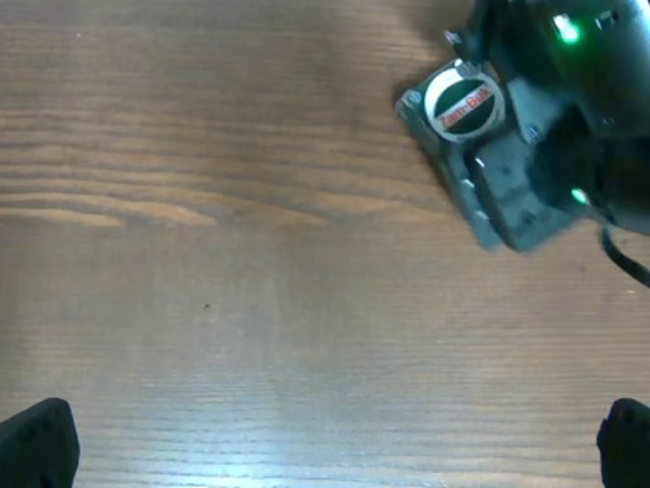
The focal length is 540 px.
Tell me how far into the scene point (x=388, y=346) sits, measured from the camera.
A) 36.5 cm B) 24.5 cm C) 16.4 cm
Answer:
A
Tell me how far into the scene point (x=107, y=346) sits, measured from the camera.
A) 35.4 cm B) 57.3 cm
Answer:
A
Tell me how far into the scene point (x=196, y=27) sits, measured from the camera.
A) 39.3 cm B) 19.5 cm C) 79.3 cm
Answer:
A
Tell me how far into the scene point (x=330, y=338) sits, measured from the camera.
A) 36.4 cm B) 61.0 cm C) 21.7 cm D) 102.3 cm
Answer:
A
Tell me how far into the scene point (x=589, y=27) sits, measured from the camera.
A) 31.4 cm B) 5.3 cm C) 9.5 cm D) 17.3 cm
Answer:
D
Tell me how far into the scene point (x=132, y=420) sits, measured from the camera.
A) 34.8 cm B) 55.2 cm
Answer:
A
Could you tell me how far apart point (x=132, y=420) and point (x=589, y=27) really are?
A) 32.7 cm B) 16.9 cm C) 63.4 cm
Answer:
A
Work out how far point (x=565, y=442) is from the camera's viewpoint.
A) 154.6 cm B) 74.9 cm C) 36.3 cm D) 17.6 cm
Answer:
C
